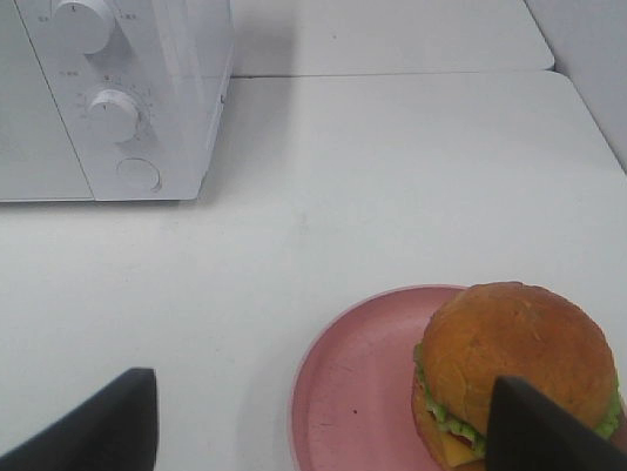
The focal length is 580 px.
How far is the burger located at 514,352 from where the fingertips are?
Approximately 0.165 meters.

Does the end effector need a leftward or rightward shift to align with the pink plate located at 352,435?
Right.

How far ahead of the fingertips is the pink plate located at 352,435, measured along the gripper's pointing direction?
Approximately 0.186 meters.

